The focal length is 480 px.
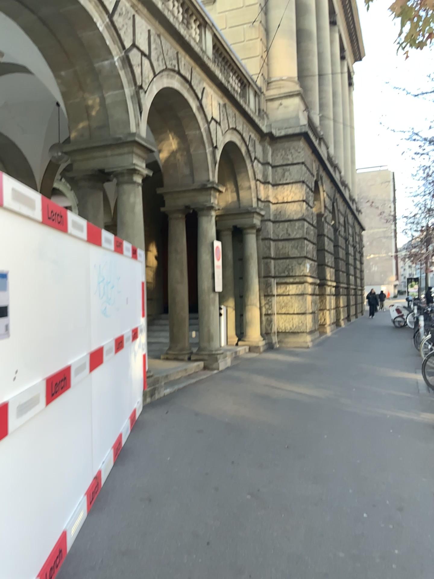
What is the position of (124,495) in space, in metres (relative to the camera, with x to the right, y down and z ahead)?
(-0.69, 1.60, 3.66)

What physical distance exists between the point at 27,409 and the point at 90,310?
1352 mm

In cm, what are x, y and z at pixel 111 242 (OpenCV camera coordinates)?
(-103, -40, 472)

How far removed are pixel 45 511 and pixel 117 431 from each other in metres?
2.19

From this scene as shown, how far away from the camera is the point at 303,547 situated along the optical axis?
2.94m

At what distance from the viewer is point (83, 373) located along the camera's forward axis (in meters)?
3.44

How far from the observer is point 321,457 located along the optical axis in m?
4.40

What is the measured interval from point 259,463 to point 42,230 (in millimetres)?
2835

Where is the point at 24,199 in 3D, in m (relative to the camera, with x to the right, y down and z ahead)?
(-0.89, -0.39, 2.26)

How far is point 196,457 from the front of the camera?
443 centimetres

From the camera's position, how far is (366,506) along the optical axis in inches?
136

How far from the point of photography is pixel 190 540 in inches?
119

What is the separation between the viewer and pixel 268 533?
10.1 feet

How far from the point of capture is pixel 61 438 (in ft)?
9.45

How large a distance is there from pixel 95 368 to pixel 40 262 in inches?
58.3

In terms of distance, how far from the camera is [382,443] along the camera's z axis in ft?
15.5
